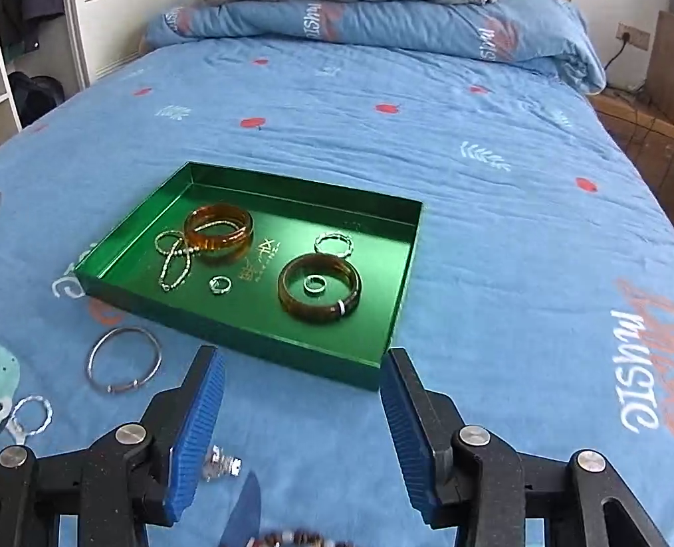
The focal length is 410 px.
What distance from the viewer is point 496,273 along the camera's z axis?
40.7 centimetres

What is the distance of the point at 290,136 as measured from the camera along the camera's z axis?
0.62 meters

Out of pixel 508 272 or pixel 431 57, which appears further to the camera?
pixel 431 57

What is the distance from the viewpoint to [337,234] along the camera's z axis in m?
0.44

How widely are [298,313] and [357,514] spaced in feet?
0.58

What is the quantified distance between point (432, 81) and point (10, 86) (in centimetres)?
147.0

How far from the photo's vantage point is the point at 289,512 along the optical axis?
0.772ft

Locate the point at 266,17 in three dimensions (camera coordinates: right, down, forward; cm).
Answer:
(-21.3, -82.6, 112.4)

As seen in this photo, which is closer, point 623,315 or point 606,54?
point 623,315

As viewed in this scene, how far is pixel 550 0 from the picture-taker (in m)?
1.07

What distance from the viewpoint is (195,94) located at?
2.549ft

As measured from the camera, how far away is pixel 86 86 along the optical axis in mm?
1271

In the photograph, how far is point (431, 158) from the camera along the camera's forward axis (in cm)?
58.6

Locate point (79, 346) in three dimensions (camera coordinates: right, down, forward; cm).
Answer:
(-23.2, 7.1, 31.6)

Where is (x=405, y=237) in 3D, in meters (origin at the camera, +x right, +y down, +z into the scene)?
(0.075, -0.038, 0.439)

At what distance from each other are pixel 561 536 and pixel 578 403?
293mm

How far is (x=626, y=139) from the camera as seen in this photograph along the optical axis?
3.850ft

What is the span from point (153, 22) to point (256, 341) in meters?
1.43

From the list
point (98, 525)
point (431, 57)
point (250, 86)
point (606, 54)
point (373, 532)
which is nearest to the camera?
point (98, 525)

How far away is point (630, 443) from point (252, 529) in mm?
302

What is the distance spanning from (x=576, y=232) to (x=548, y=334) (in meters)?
0.20

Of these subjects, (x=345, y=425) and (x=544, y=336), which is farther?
(x=544, y=336)

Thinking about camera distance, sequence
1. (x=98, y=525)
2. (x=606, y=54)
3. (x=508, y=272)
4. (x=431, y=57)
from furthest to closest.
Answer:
1. (x=606, y=54)
2. (x=431, y=57)
3. (x=508, y=272)
4. (x=98, y=525)
